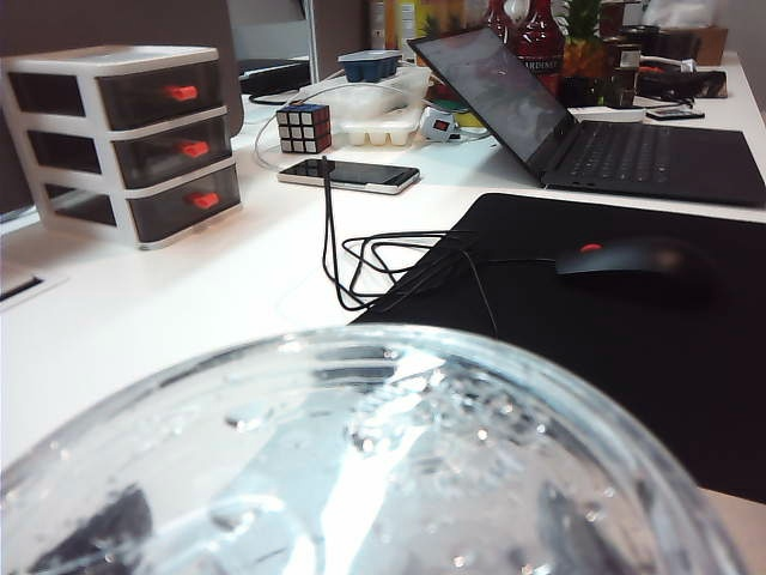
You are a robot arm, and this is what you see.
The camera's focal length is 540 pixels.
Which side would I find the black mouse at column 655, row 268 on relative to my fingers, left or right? Right.
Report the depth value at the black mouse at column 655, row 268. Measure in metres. 0.372m.
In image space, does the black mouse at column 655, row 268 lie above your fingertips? Yes.
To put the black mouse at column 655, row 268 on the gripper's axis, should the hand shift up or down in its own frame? Down.
